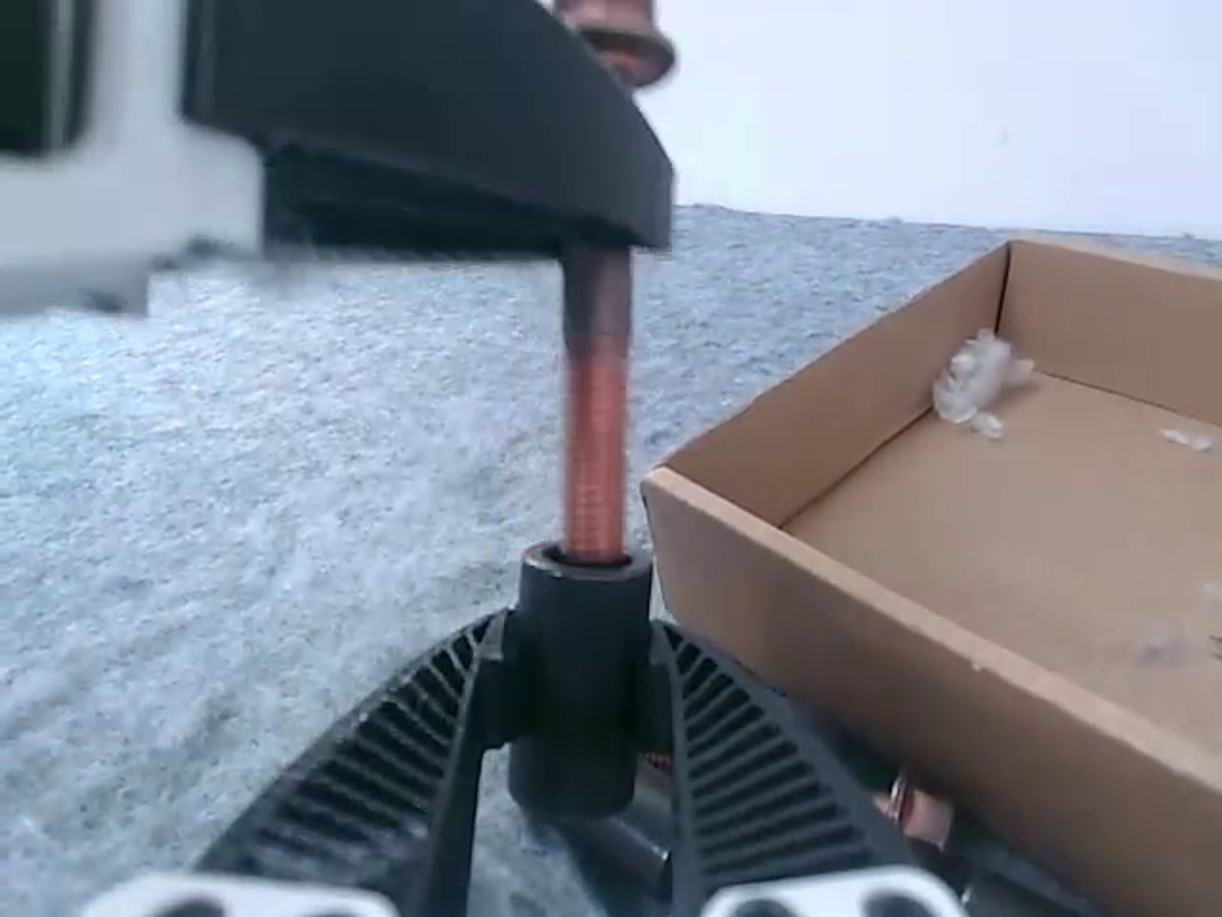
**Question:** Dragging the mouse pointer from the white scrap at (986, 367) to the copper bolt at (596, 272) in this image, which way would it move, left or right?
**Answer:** left

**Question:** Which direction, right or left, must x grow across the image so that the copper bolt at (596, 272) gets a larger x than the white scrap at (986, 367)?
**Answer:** left

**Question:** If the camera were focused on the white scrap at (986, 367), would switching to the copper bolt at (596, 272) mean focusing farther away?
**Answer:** no

